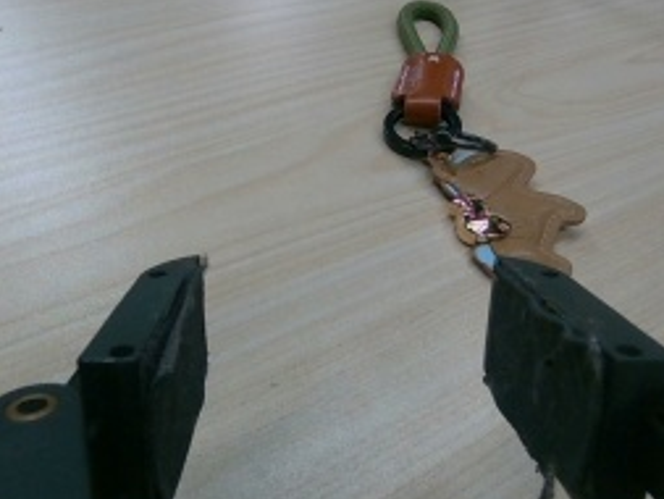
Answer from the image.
> Could you estimate how much farther the keychain at (460, 158) is from the camera than the surface at (623, 432)? Tell me briefly.
By about 12.2 cm.
> Could you estimate how much farther the surface at (51, 164) is from the camera than the surface at (421, 353)? Tell me briefly.
By about 3.5 cm.
> Could you estimate how much farther the surface at (528, 229) is from the camera than the surface at (478, 474)? Tell me briefly.
By about 4.9 cm.
> Compute the depth of the surface at (402, 271) in camera coordinates. Tell me briefly.
16.2 cm from the camera.
